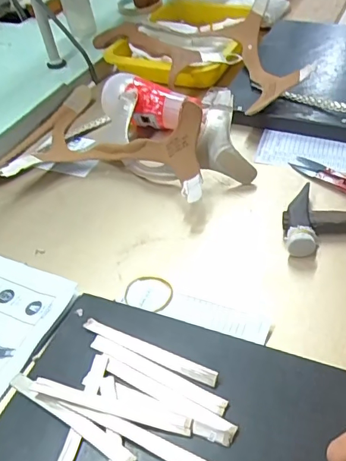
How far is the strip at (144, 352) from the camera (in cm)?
36.9
